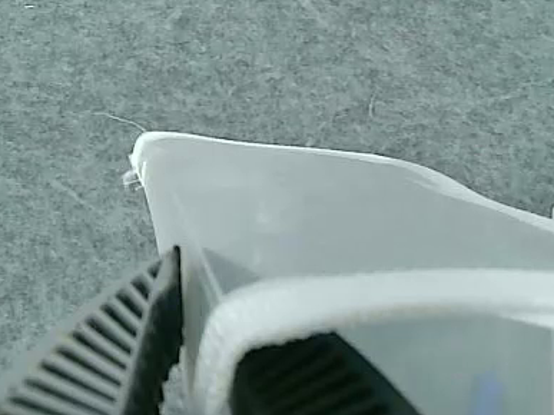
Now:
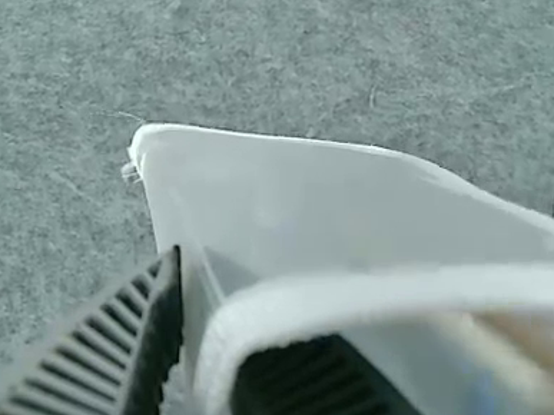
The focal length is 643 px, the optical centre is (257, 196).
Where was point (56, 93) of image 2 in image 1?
[58, 103]
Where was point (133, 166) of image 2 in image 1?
[135, 174]
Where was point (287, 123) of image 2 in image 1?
[286, 132]
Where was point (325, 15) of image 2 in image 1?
[324, 25]
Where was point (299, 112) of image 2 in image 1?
[299, 121]
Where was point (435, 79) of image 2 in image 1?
[433, 89]
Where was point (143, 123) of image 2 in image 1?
[144, 131]
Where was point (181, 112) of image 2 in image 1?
[181, 121]
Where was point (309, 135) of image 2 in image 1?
[309, 144]
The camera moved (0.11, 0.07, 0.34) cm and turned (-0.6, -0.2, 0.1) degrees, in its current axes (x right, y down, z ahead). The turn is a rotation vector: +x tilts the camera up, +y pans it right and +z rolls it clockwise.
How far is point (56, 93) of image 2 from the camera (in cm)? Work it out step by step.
In image 1: (58, 103)
Lens distortion: small
Corrected for the turn = (58, 103) rotated by (0.6, 0.2, -0.1) degrees = (60, 97)
Shift in x = 60 - 56 = 4 px, too small to triangulate
Depth by eye ≈ 36.9 cm
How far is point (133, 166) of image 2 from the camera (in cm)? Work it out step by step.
In image 1: (135, 174)
Lens distortion: small
Corrected for the turn = (135, 174) rotated by (0.6, 0.2, -0.1) degrees = (137, 167)
Shift in x = 137 - 133 = 4 px, too small to triangulate
Depth by eye ≈ 34.7 cm
